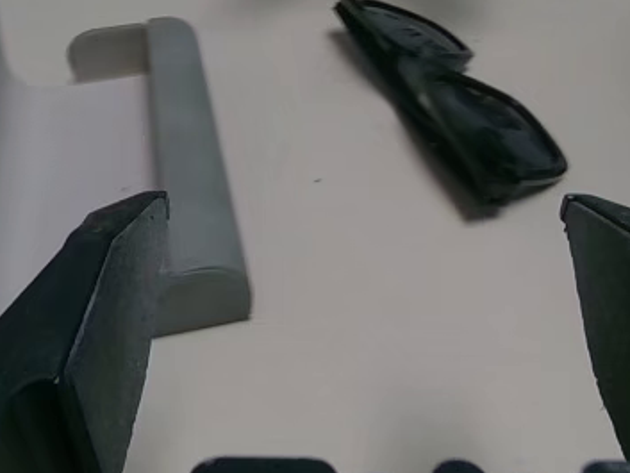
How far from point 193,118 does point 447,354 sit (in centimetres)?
12.1

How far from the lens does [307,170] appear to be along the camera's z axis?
264 mm

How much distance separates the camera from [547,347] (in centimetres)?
20.4

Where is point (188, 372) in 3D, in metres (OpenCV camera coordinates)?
(-0.036, 0.038, 0.204)

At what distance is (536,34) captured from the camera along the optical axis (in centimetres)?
32.9

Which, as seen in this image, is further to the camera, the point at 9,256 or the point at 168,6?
the point at 168,6

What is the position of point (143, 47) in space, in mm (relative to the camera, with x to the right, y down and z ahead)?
(-75, -83, 302)

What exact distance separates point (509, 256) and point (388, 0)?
0.186 metres

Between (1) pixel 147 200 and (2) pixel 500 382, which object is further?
(2) pixel 500 382

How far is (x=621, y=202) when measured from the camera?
244 mm

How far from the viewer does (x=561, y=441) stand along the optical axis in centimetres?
18.4

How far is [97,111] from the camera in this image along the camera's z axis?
0.970 feet

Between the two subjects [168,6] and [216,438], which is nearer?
[216,438]

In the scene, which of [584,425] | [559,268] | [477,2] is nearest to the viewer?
[584,425]

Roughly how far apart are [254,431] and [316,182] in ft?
0.329

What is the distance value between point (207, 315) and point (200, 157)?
5.5 cm

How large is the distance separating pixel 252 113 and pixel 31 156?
9.0cm

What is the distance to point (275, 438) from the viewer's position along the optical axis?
7.40 inches

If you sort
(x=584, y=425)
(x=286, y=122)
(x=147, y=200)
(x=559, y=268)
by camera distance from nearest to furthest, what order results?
(x=147, y=200) → (x=584, y=425) → (x=559, y=268) → (x=286, y=122)

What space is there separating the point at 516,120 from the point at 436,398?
12.1 centimetres

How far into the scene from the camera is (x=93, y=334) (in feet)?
0.296

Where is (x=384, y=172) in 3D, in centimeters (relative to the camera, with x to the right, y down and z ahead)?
(2.6, -2.4, 26.1)

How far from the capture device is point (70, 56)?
0.984ft
